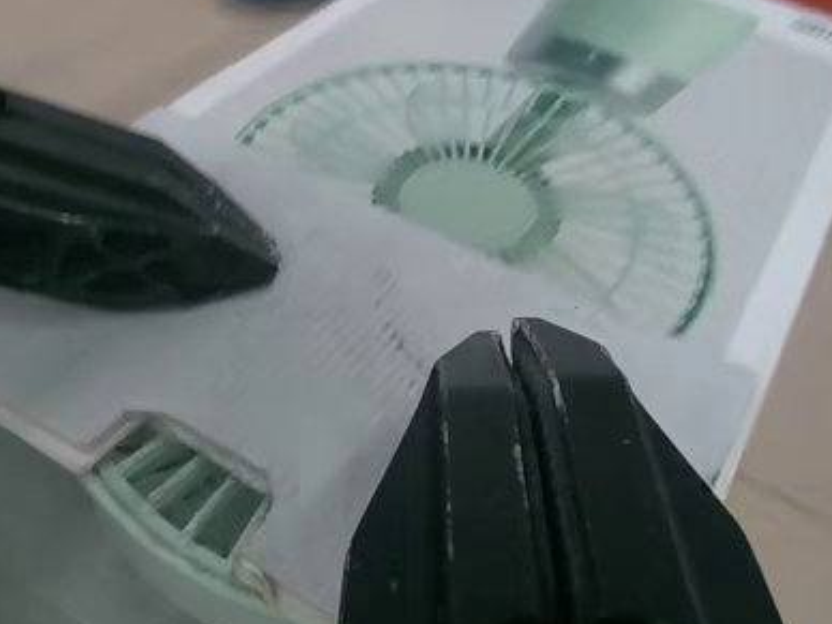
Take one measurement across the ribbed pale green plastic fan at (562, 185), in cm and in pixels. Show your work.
Real size ≈ 10.5 cm
Opposite edges: (329, 79), (713, 255)
Apparent size = √((713 - 329)² + (255 - 79)²) = 422 px
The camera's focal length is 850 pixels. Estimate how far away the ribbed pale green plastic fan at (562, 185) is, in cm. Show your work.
Depth = focal length × real size / apparent size = 850 × 10.5 / 422 = 21.1 cm
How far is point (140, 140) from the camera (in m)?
0.148
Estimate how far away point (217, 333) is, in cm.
15.3
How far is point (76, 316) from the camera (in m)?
0.151
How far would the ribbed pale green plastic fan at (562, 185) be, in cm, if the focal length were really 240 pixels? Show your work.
Depth = focal length × real size / apparent size = 240 × 10.5 / 422 = 6.0 cm
